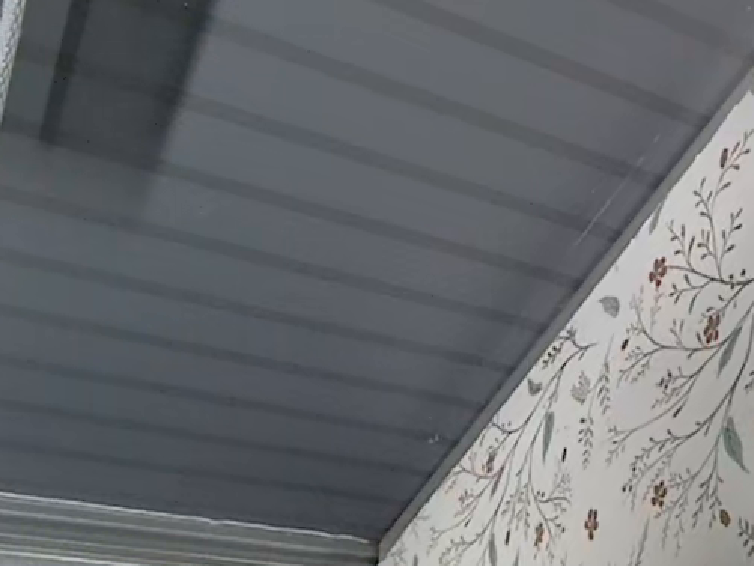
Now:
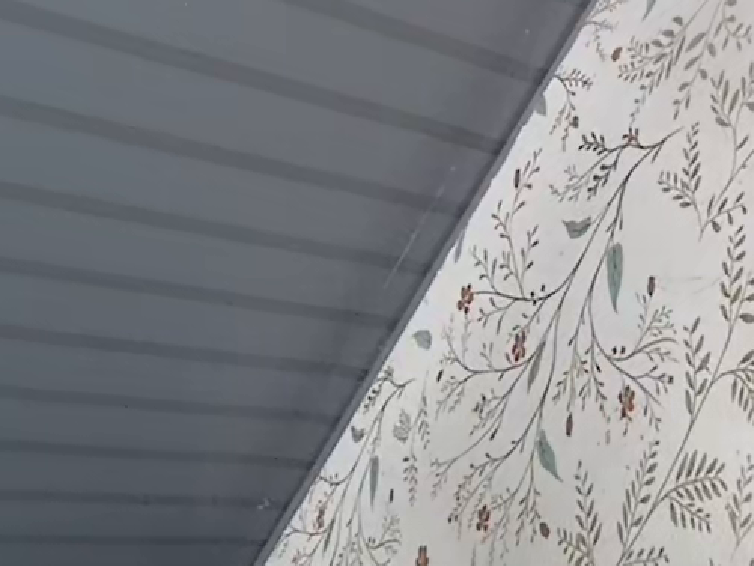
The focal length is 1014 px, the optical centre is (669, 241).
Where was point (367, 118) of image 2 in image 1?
[581, 81]
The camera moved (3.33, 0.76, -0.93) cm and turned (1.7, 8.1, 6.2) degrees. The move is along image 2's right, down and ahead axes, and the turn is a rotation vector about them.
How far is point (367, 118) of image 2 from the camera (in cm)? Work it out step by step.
Match in image 1: (581, 81)
Lens distortion: small, but non-square pixels can throw off triangulation
Depth by eye ≈ 60.5 cm
